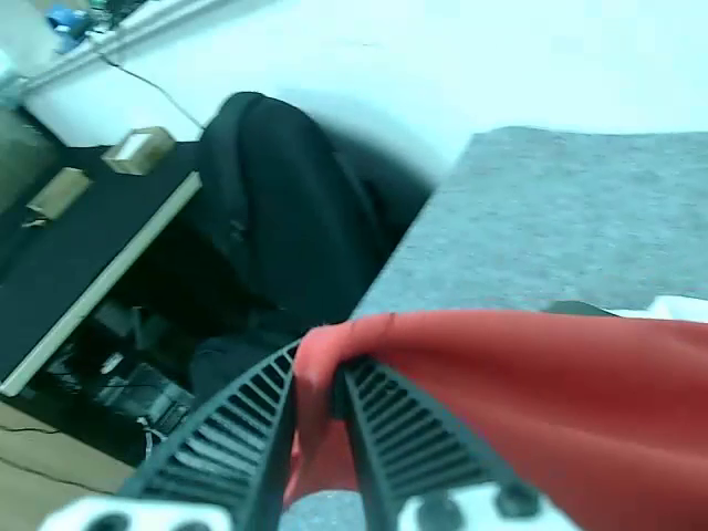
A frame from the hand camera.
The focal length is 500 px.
The distance from the camera to the spot at [220, 418] is 97 mm.
Compared with the spot at [416, 450], the spot at [266, 375] is farther from the lens by 23 mm.
In this image, the depth of the spot at [248, 489] is roughly 82 mm.
The distance between the lens and the spot at [443, 424] is 93 mm.
A string stretched from the spot at [285, 413] to the spot at [492, 478] would measure 44 mm.
Measured from the camera, the spot at [285, 413] is 105 mm away.
